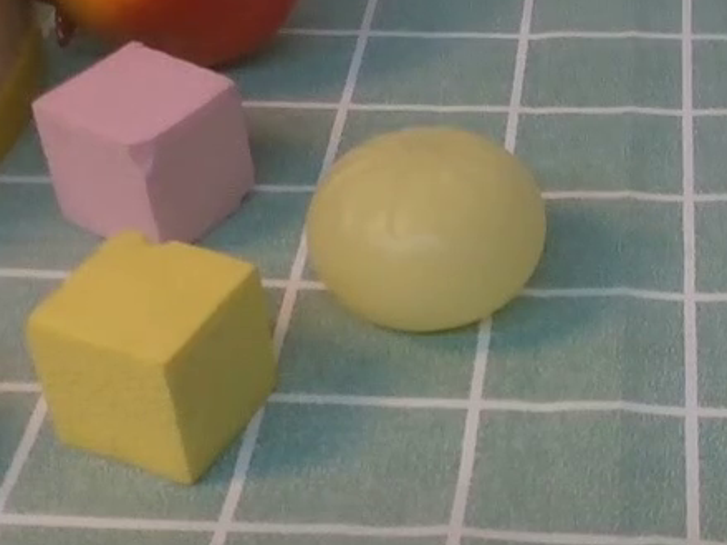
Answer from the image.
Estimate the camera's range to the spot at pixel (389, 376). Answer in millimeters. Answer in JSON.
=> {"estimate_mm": 339}
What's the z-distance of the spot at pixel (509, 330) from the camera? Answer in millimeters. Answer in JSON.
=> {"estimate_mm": 348}
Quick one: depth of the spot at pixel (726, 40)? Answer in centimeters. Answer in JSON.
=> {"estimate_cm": 43.7}
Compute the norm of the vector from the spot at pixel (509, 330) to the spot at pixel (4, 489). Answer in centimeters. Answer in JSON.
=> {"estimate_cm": 11.7}
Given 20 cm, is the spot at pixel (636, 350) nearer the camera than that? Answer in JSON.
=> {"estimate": false}
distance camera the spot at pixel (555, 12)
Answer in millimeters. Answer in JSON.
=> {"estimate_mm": 456}
